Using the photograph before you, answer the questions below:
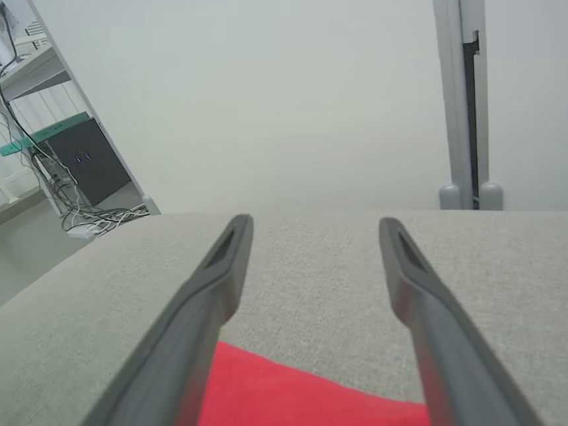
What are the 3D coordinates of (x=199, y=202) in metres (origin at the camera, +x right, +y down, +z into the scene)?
(-0.263, -0.035, 1.043)

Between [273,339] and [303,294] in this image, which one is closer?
[273,339]

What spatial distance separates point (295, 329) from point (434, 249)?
0.148 meters

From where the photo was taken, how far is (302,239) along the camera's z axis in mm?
384

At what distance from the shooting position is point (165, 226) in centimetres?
56.6

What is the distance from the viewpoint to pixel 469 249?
0.276m

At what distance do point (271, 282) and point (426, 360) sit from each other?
26.1 cm

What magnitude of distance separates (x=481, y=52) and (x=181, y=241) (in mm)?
533

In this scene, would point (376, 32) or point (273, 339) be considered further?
point (376, 32)

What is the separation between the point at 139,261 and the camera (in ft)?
1.514

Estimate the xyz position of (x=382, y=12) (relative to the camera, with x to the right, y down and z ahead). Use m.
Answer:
(0.156, -0.322, 0.493)

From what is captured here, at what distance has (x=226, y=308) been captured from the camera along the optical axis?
0.085 metres

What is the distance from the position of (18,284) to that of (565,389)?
2.865m

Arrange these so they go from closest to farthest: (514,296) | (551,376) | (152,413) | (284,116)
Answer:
1. (152,413)
2. (551,376)
3. (514,296)
4. (284,116)

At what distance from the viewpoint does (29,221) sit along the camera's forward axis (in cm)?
239.2

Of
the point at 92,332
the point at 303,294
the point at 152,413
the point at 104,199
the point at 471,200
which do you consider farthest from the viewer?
the point at 104,199

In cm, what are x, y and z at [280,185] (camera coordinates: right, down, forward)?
(-0.8, -7.2, 82.0)

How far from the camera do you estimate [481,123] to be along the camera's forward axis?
511 mm

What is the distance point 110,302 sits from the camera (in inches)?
15.31

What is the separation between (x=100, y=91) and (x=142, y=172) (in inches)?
10.35

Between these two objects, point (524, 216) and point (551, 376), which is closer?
point (551, 376)

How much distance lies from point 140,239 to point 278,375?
1.312 ft

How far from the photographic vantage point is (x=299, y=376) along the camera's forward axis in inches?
8.32
